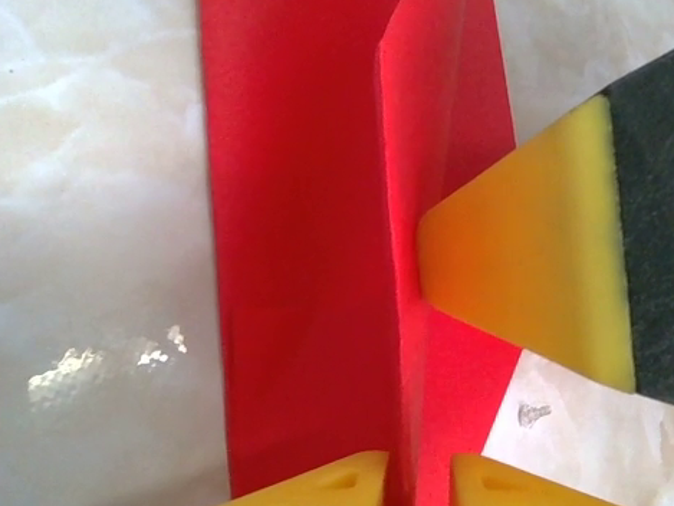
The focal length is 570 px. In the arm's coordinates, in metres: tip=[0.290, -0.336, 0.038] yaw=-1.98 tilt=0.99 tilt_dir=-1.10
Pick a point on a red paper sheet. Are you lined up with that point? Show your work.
Red paper sheet: pixel (355, 66)
Where the gripper would land if it went straight down: (422, 480)
Error right in the picture ≈ -0.002 m
Error up in the picture ≈ 0.087 m
Picture right, in the arm's axes = (cos(yaw), sin(yaw)) = (cos(-1.98), sin(-1.98)) = (-0.398, -0.917)
Picture up, in the arm's axes = (-sin(yaw), cos(yaw)) = (0.917, -0.398)
Move = error right × picture right + error up × picture up = -0.002 × (-0.398, -0.917) + 0.087 × (0.917, -0.398) = (0.081, -0.033) m
New position = tip + move = (0.290, -0.336) + (0.081, -0.033) = (0.371, -0.369) m
Distance to move = √(0.081² + (-0.033)²) = 0.087 m
Lined up (within 0.02 m)? 0.087 ≥ 0.02, so no
